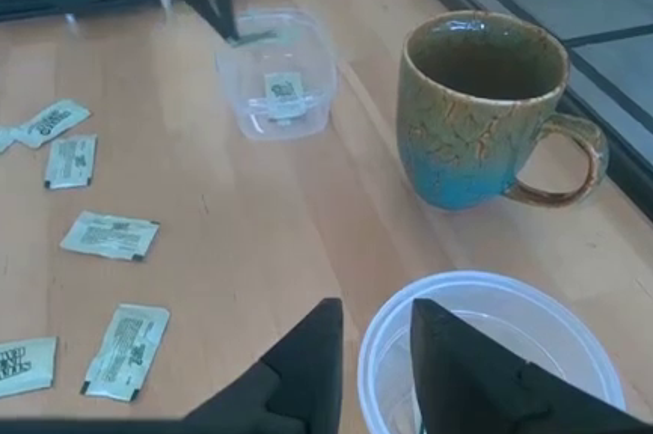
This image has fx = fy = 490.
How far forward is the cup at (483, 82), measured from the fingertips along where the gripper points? 10.5 inches
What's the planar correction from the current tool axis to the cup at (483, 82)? 3.9 inches right; 1.7 inches up
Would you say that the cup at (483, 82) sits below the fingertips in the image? no
